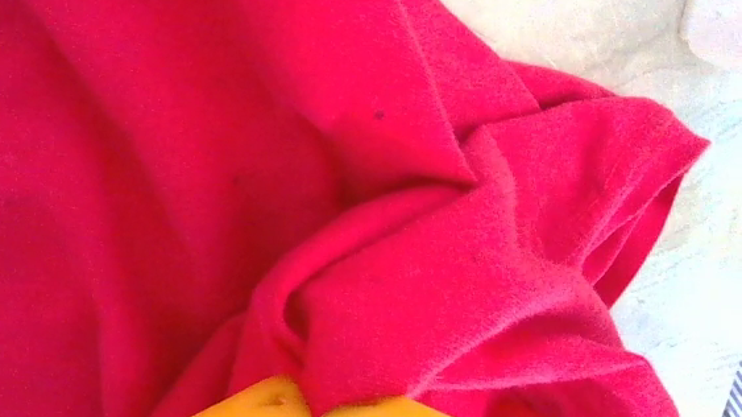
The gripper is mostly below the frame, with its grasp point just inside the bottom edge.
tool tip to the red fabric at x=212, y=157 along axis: 0.05 m
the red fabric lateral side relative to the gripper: left
